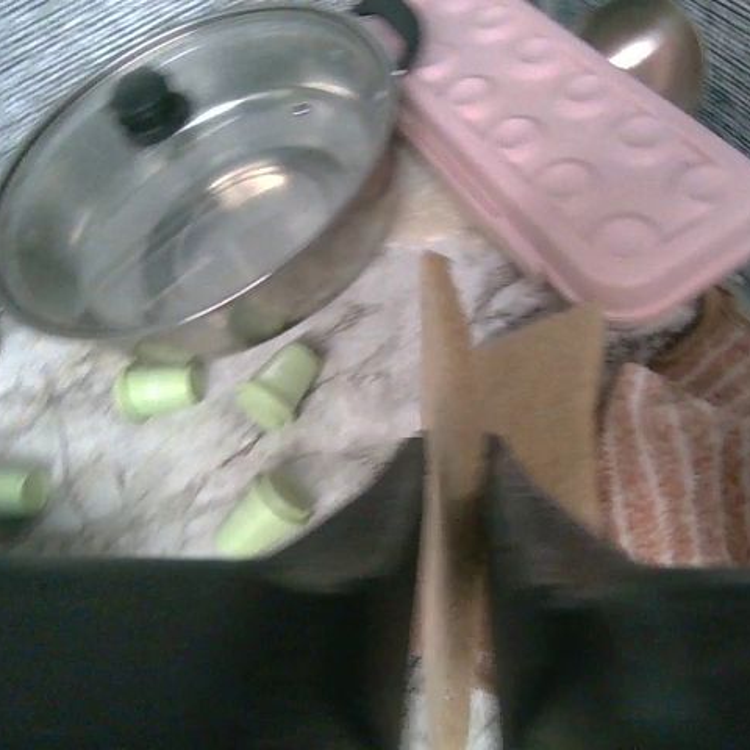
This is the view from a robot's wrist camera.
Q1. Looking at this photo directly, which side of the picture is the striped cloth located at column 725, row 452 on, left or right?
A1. Right.

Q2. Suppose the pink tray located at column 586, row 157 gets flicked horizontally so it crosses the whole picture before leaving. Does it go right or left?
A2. Left.

